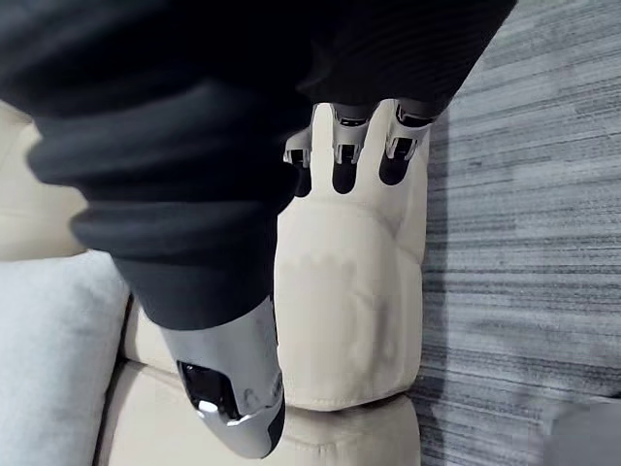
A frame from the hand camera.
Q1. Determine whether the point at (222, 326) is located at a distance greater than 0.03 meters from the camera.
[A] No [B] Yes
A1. [B] Yes

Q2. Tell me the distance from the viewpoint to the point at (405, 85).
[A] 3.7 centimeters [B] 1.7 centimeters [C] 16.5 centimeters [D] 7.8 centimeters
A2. [D] 7.8 centimeters

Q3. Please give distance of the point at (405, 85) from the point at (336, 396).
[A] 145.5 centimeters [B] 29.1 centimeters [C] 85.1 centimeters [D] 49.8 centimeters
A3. [B] 29.1 centimeters

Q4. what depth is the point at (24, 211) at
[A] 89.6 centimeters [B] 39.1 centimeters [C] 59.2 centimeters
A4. [C] 59.2 centimeters

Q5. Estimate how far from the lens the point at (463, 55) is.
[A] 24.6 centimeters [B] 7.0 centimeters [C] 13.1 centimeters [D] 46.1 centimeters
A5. [B] 7.0 centimeters

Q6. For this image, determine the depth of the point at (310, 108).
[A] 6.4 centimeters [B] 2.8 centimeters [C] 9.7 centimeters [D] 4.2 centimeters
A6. [A] 6.4 centimeters

